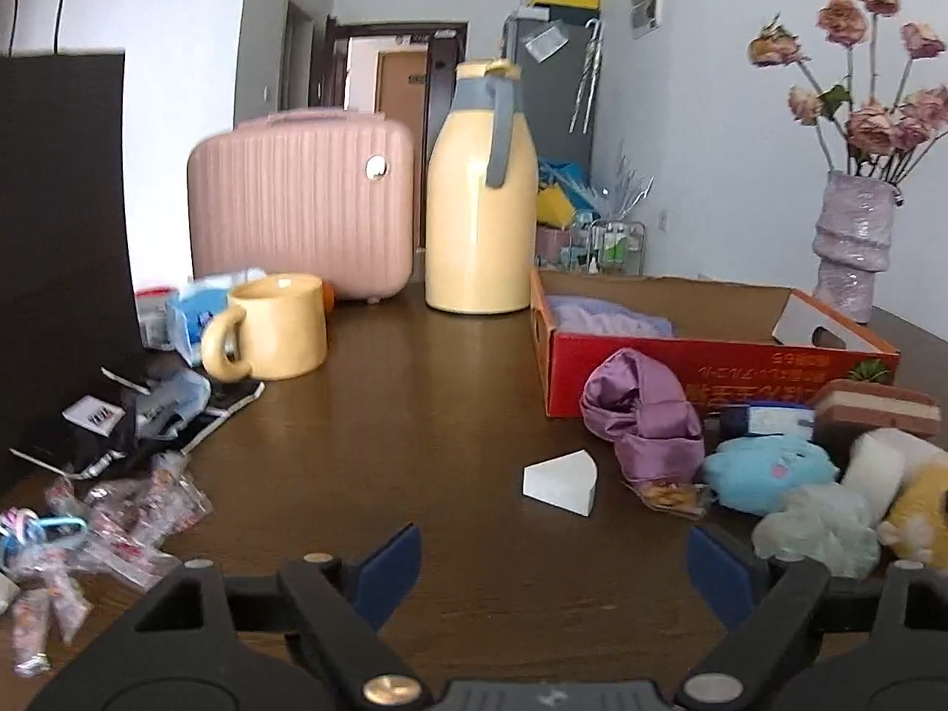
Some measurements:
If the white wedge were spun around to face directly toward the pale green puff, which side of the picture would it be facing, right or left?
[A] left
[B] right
B
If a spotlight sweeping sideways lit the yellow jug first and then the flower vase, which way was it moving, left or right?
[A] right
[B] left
A
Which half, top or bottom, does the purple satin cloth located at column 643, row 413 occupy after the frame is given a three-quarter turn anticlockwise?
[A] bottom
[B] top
A
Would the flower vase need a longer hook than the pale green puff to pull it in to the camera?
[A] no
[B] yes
B
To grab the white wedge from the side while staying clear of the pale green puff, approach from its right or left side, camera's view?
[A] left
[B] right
A
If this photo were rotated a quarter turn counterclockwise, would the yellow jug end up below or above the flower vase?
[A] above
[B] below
B
